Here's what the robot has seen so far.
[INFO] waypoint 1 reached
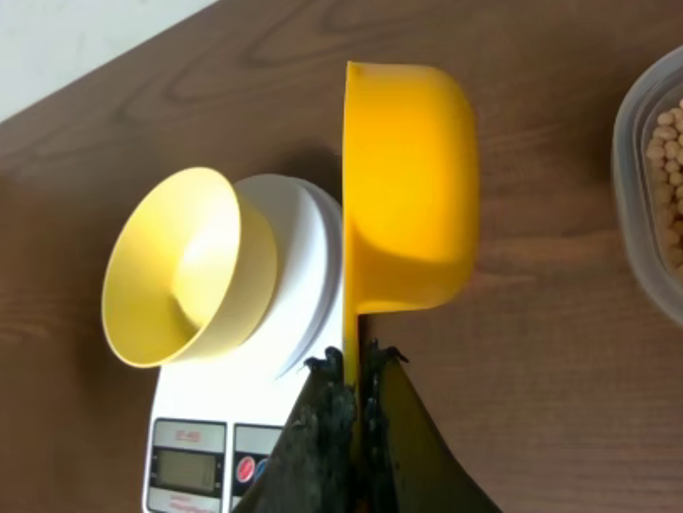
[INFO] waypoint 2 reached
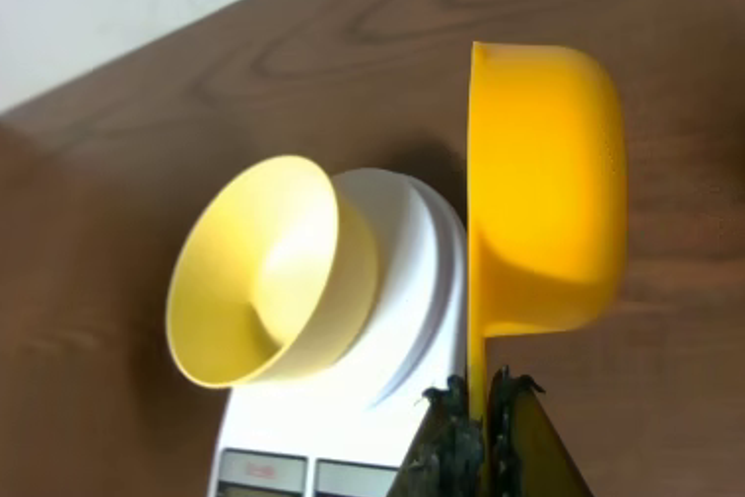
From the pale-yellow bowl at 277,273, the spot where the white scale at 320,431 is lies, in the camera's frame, 3.3cm to the right, 7.6cm down and 3.8cm back.
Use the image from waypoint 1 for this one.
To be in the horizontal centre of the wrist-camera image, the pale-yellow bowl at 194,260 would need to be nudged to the right.
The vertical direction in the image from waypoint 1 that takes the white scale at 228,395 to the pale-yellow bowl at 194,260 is up.
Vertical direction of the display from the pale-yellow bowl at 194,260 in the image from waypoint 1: down
